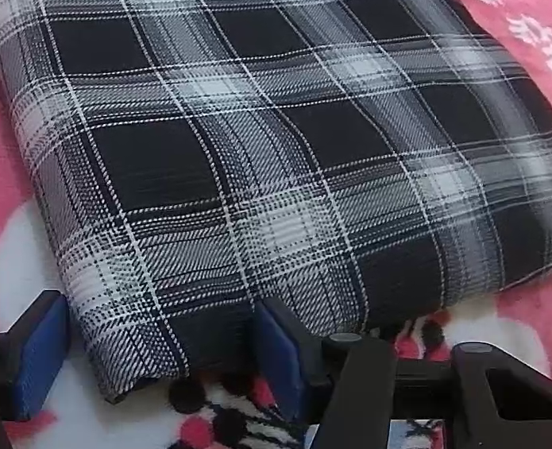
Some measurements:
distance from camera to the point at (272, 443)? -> It's about 16.1 cm away.
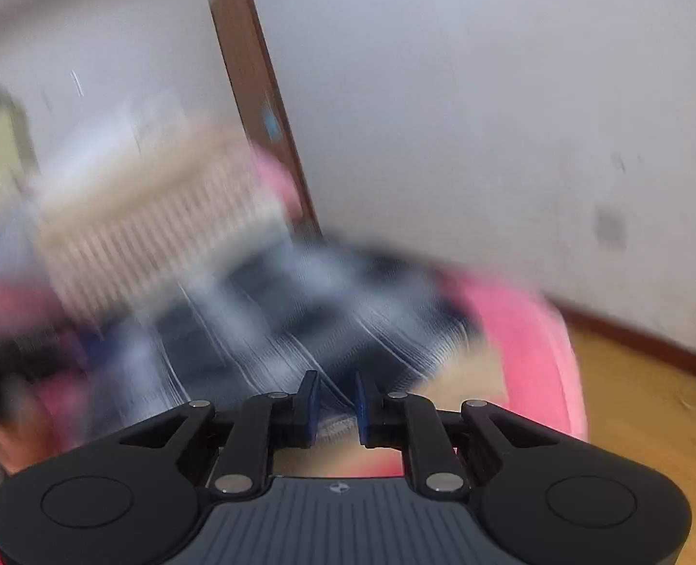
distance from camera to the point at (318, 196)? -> It's about 204.1 cm away.
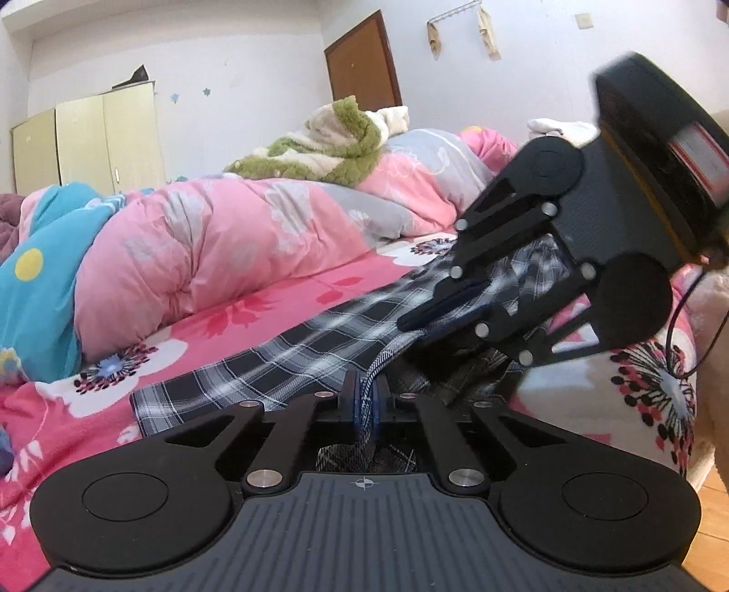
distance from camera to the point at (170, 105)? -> It's about 201.4 cm away.
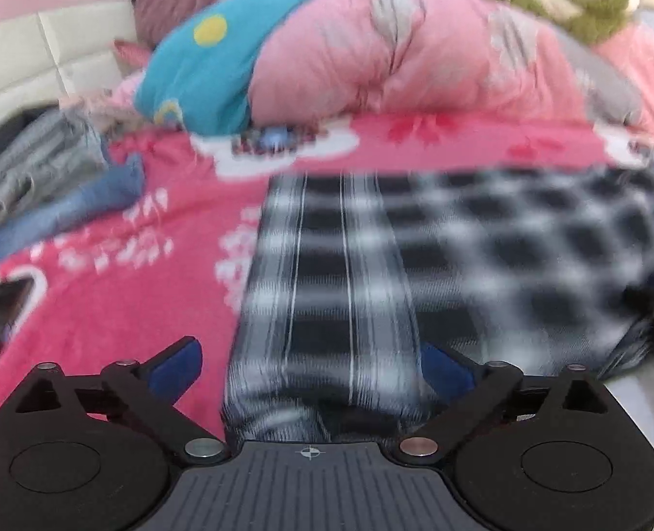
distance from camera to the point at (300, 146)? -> It's about 46.7 cm away.
